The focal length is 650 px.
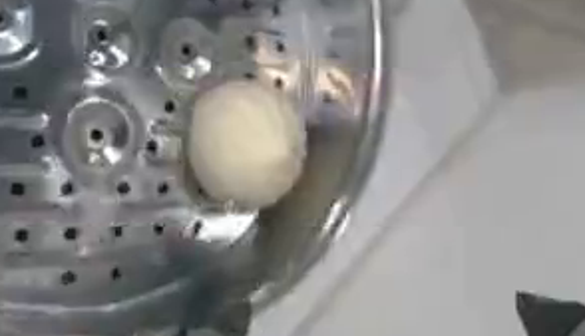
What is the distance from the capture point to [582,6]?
92.1cm

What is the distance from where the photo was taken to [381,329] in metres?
0.588

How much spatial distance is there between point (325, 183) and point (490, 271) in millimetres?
276

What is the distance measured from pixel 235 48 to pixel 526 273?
0.334 m

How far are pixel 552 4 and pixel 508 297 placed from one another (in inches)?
23.92

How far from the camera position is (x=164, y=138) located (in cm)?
37.1

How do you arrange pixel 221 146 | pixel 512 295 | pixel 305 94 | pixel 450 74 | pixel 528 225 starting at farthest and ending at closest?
1. pixel 450 74
2. pixel 528 225
3. pixel 512 295
4. pixel 305 94
5. pixel 221 146

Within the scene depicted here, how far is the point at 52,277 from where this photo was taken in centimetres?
33.8

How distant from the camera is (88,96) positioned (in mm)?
346

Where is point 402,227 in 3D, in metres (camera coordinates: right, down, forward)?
(0.121, 0.064, 0.697)

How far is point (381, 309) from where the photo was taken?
0.611 m

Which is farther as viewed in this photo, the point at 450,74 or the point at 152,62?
the point at 450,74

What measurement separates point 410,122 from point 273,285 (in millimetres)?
429

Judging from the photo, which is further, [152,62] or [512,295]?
[512,295]

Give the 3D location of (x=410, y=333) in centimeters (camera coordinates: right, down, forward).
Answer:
(10.5, 14.5, 56.6)

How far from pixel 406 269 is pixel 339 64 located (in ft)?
0.999

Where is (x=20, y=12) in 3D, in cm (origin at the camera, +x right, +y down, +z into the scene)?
(-13.0, -7.5, 32.5)

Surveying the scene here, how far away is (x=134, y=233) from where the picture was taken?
36.6 cm

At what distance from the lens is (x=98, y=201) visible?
1.158ft

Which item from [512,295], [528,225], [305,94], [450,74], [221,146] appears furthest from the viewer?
[450,74]

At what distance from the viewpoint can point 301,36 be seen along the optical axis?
0.415 meters

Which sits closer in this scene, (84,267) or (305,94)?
(84,267)

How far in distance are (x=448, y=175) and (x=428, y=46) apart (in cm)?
15.2
